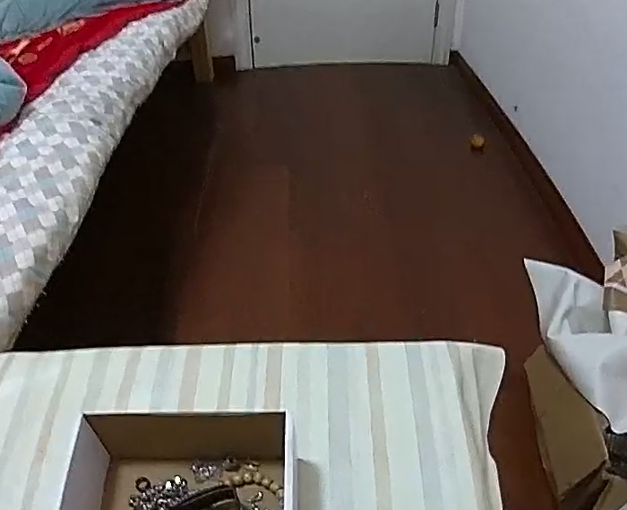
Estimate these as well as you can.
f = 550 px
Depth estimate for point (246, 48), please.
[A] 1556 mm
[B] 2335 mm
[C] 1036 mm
[B]
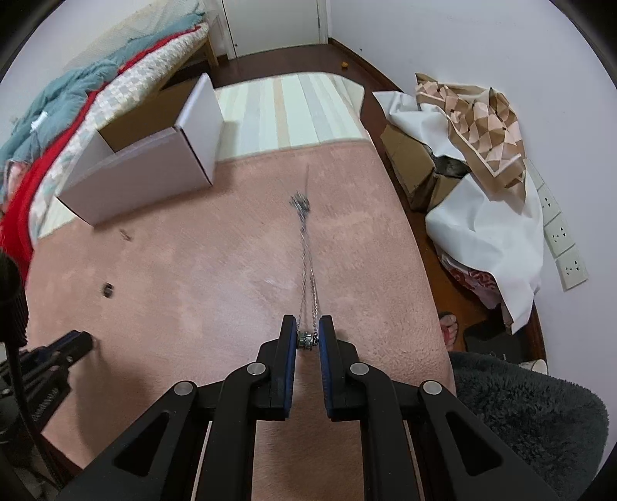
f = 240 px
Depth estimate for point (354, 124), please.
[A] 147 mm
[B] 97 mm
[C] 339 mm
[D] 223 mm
[D]
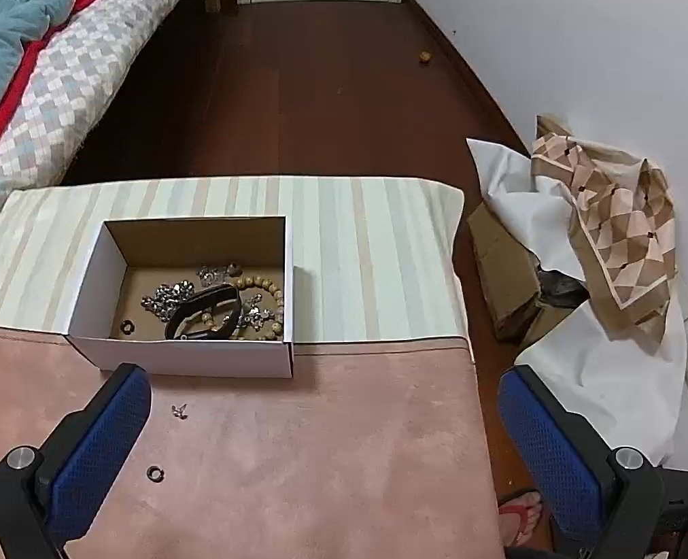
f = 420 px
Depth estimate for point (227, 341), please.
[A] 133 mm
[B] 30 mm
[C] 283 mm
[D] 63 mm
[C]
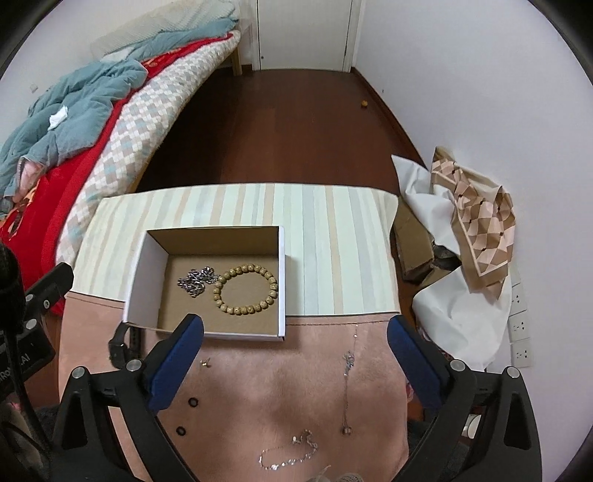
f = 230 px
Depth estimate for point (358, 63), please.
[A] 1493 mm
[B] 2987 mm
[A]
